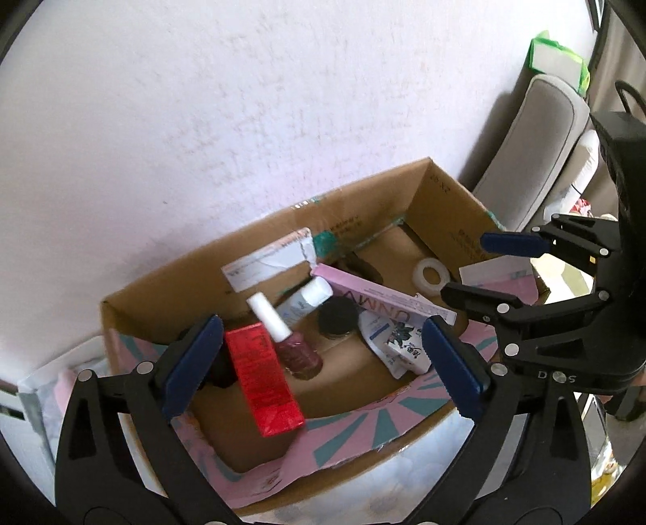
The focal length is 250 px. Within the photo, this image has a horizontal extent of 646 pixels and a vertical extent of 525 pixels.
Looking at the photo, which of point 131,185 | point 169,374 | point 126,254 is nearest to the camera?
point 169,374

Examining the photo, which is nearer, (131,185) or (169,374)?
(169,374)

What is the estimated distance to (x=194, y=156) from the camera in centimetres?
10.5

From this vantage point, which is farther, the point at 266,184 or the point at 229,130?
the point at 266,184

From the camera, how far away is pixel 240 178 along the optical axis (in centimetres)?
12.9

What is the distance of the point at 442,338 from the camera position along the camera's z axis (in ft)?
0.294

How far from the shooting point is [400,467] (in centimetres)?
14.1

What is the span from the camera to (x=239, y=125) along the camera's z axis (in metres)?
0.102

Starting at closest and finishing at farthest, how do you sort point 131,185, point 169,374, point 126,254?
point 169,374 → point 131,185 → point 126,254

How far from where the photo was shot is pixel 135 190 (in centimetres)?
10.2

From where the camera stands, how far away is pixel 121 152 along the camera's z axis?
8.2 cm

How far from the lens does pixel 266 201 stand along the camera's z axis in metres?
0.150

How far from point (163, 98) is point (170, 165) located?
38 mm

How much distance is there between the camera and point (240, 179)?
0.130 meters

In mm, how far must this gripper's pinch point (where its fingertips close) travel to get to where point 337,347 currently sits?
85

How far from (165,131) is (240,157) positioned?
0.144ft

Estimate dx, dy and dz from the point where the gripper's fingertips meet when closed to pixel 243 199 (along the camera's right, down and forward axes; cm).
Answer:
(-4.5, -7.6, 1.2)

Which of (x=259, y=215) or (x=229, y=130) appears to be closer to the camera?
(x=229, y=130)

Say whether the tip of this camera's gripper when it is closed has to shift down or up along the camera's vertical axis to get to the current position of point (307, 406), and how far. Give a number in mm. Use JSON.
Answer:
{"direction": "down", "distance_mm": 80}

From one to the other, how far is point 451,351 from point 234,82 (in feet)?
0.478

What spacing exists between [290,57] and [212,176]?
0.075m

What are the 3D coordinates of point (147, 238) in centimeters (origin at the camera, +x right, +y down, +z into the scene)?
(-10.9, -1.9, 13.1)

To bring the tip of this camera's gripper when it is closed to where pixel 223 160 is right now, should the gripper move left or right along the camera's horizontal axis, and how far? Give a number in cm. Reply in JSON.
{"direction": "left", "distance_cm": 5.0}

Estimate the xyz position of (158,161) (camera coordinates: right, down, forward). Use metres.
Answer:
(-0.081, -0.053, 0.097)

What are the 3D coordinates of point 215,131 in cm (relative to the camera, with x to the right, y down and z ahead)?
(-5.0, -6.6, 9.9)

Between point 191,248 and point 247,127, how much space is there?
0.092 metres
